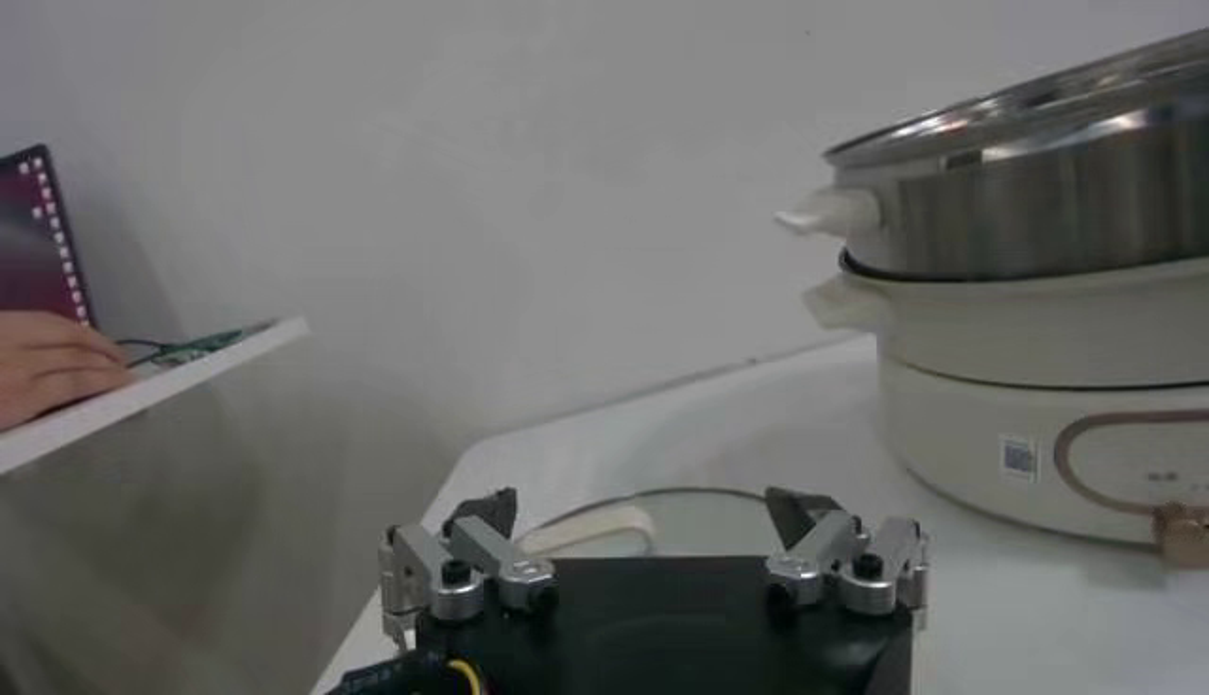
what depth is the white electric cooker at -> 28.1 cm from the camera.
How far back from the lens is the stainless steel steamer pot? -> The camera is 25.0 cm from the stainless steel steamer pot.
